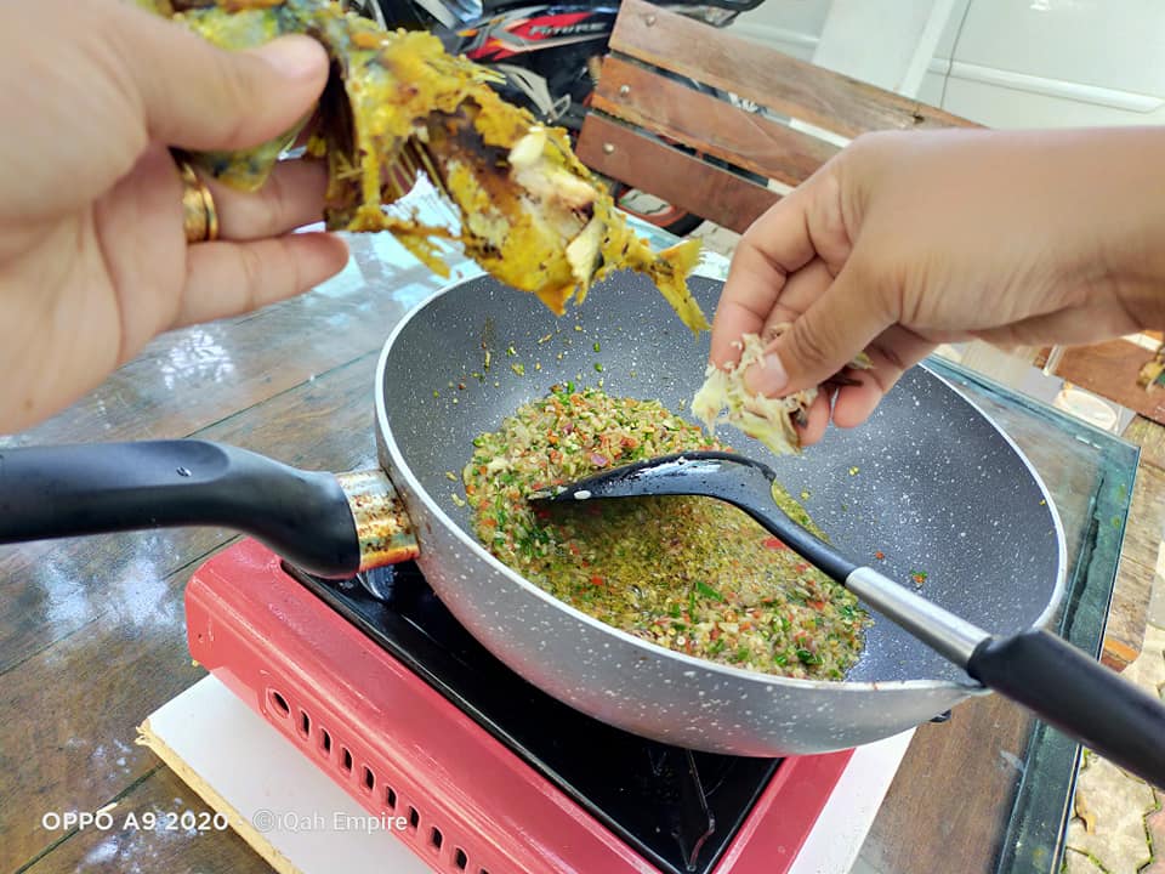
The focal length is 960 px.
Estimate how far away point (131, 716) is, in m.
0.483
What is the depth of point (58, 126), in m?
0.330
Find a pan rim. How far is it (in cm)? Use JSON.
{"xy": [628, 639], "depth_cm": 37.3}
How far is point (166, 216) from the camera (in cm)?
43.5
